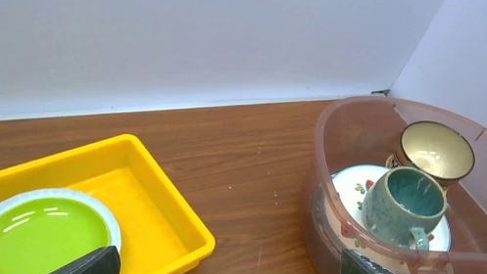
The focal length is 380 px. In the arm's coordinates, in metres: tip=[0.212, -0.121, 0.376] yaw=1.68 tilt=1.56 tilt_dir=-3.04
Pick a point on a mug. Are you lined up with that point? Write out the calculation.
Mug: pixel (396, 210)
Spot straight below the gripper: below the image
Error right in the image ~ 0.264 m
Error up in the image ~ 0.240 m
Image right, in the arm's axes = (cos(yaw), sin(yaw)) = (cos(1.68), sin(1.68)) = (-0.109, 0.994)
Image up, in the arm's axes = (-sin(yaw), cos(yaw)) = (-0.994, -0.109)
Move = error right * image right + error up * image up = 0.264 * (-0.109, 0.994) + 0.240 * (-0.994, -0.109) = (-0.267, 0.236) m
Goal = tip + move = (0.212, -0.121) + (-0.267, 0.236) = (-0.055, 0.115) m
Length of the move = sqrt((-0.267)**2 + 0.236**2) = 0.356 m
Lined up (within 0.02 m)? 0.356 >= 0.02, so no
